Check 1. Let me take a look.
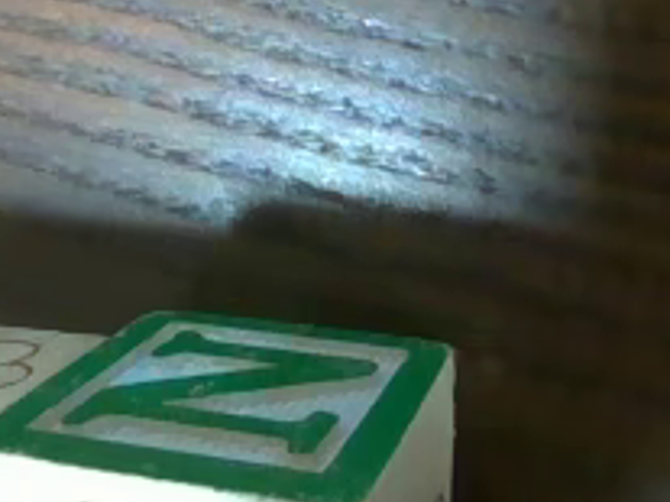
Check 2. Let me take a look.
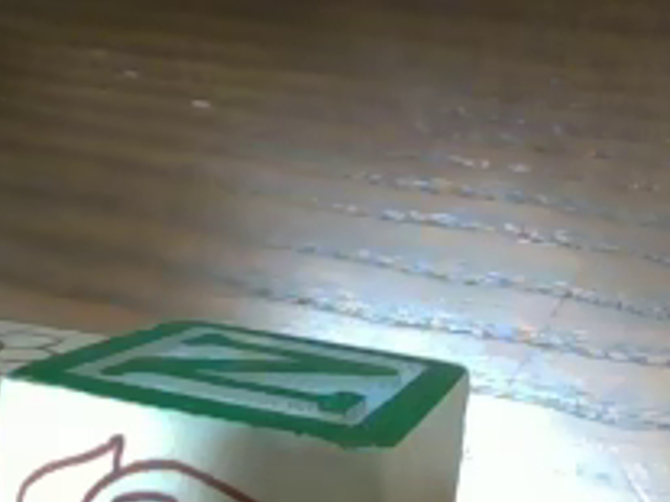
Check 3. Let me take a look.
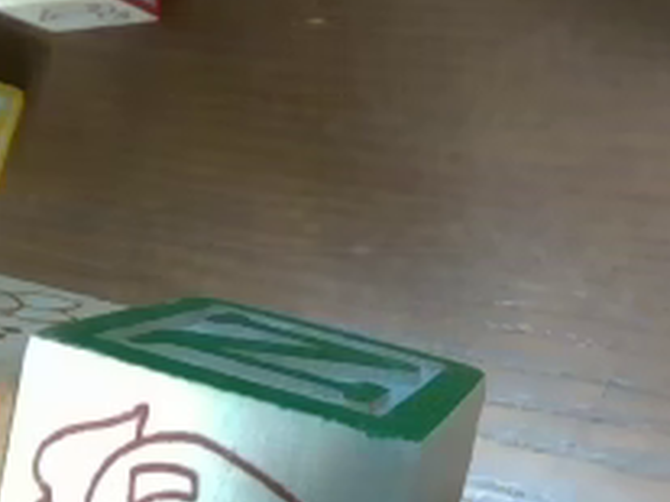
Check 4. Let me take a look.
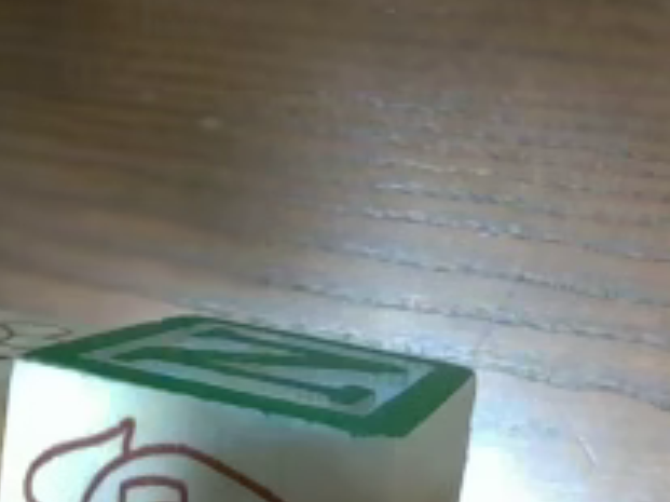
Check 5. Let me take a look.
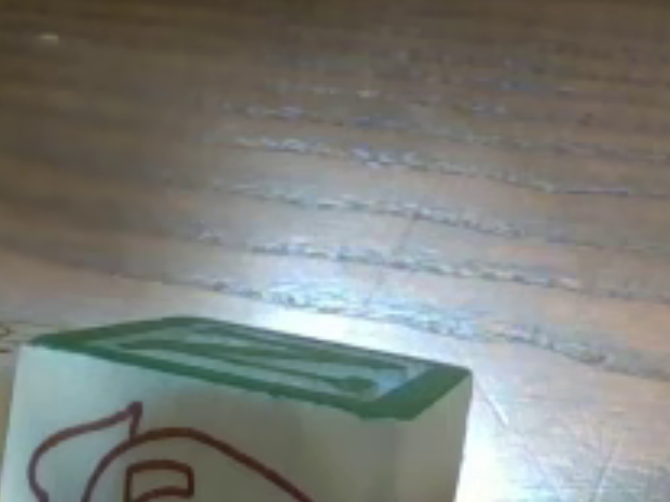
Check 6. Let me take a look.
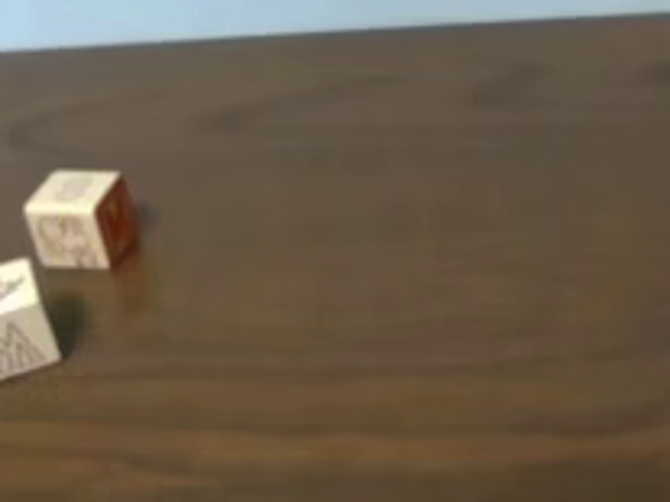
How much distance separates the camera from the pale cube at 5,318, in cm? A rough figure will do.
37 cm
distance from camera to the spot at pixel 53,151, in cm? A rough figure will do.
53 cm
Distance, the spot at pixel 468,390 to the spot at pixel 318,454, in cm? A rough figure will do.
5 cm
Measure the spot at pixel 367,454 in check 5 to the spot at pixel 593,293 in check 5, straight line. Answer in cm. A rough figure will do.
12 cm
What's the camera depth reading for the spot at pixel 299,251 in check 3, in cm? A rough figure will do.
27 cm
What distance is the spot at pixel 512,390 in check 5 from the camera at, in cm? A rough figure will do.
18 cm
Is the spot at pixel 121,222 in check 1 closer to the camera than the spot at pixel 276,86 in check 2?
yes
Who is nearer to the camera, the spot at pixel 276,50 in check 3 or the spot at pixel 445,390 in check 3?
the spot at pixel 445,390 in check 3
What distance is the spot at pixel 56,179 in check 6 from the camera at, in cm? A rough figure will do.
44 cm
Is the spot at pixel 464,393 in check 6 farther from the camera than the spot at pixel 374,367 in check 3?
yes
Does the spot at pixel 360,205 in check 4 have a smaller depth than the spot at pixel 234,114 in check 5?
no
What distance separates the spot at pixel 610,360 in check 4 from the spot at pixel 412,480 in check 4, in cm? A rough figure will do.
14 cm
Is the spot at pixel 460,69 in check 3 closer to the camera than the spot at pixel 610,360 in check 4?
no
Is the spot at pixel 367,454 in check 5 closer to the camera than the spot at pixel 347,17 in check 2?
yes
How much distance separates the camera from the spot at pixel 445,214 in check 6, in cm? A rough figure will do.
44 cm
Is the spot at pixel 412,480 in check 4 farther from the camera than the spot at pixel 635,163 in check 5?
no
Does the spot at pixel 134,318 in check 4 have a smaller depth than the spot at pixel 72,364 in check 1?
no
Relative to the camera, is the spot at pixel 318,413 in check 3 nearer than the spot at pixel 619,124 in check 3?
yes
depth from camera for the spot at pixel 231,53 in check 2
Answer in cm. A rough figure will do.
18 cm
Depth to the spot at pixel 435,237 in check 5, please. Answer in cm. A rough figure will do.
18 cm
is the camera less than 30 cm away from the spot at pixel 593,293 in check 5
yes
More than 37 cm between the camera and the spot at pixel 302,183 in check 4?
no
